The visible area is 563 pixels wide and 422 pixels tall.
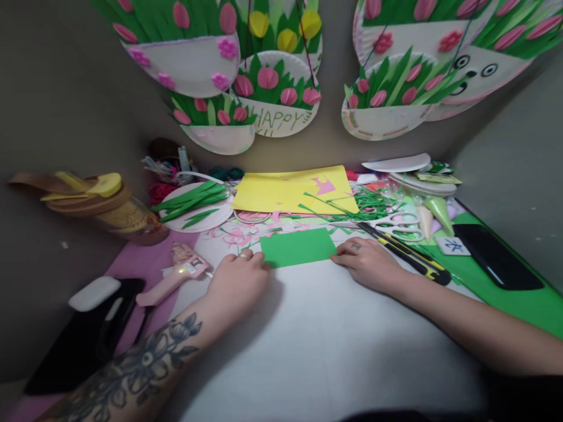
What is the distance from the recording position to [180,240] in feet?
1.301

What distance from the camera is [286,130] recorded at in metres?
0.413

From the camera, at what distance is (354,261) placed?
11.34 inches

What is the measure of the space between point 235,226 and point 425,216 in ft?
1.408

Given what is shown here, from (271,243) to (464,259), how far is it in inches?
15.06

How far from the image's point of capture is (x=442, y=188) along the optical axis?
430mm

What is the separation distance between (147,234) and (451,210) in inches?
25.45

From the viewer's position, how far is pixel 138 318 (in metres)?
0.281

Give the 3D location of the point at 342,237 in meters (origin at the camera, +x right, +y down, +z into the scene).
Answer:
(0.133, 0.075, 0.393)

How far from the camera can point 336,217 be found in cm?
42.8

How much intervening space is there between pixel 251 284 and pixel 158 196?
1.255ft

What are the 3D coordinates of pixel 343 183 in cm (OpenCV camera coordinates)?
(16.8, -9.8, 49.1)

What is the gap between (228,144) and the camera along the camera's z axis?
0.436 meters

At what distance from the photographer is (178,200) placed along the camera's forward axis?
0.453m

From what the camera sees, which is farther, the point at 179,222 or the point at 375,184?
the point at 375,184

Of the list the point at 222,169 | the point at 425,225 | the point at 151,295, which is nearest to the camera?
the point at 151,295

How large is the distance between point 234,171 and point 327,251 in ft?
1.265

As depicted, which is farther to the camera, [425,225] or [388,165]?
[388,165]

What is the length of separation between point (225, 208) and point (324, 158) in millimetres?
345

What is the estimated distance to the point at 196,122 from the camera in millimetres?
407

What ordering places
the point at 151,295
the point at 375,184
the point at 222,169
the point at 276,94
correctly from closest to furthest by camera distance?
the point at 151,295 < the point at 276,94 < the point at 375,184 < the point at 222,169

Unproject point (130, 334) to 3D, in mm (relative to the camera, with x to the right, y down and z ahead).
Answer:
(-213, 234, 271)
